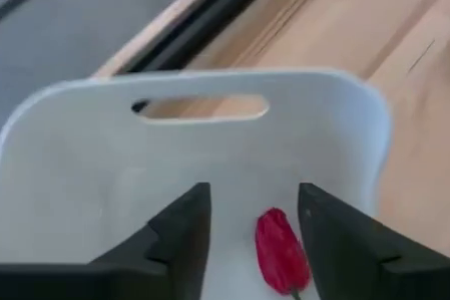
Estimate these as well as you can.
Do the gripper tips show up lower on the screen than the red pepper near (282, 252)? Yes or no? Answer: No.
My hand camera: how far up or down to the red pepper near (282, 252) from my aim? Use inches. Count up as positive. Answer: -2.0
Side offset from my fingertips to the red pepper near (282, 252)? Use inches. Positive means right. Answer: +0.6
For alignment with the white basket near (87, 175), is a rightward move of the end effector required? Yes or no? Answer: No.
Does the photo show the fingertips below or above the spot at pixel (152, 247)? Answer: Above.
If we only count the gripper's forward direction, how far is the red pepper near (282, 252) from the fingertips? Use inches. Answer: 1.4
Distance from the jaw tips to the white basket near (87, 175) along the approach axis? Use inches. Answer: 2.0
